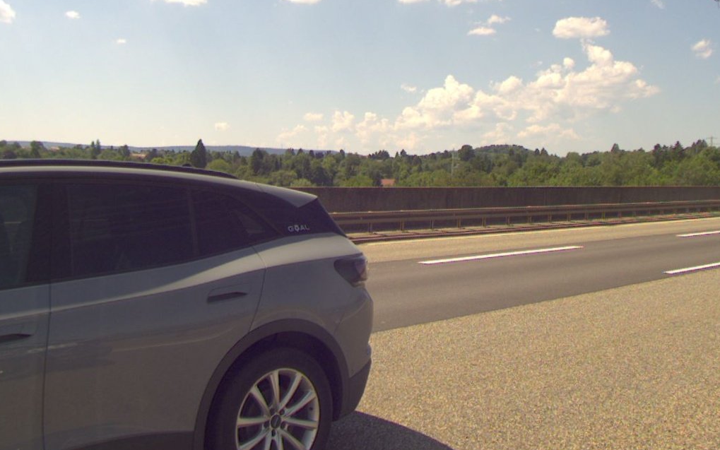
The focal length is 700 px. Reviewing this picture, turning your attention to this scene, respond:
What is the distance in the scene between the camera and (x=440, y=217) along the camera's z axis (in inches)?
849

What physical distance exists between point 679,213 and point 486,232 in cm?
1492

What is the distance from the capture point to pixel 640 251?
16.3 meters

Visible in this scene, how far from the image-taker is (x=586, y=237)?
20.7 m

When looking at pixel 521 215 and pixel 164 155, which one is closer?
pixel 164 155

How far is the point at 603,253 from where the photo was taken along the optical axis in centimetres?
1567

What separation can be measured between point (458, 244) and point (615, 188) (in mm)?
15686

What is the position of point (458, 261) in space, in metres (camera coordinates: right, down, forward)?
(1.98, 0.70, 14.28)

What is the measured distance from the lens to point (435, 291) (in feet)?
33.5

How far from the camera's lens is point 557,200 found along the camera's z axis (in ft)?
92.4

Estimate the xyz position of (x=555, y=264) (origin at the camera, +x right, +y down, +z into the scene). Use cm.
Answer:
(368, 71, 1357)

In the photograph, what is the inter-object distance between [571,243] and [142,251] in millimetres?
16531

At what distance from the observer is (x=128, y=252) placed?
307cm

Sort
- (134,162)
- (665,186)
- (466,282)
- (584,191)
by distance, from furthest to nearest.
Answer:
(665,186)
(584,191)
(466,282)
(134,162)

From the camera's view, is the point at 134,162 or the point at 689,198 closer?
the point at 134,162

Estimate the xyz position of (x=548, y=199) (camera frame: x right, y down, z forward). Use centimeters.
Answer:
(732, -97, 2772)

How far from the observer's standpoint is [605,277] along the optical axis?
1175 cm

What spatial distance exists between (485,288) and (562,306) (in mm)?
1739

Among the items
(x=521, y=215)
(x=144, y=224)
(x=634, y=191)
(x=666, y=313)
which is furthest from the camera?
(x=634, y=191)

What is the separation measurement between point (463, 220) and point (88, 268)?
2154 cm

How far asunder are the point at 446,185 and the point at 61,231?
20822 mm

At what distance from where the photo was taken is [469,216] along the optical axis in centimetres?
2253

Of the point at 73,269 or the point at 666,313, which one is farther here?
the point at 666,313
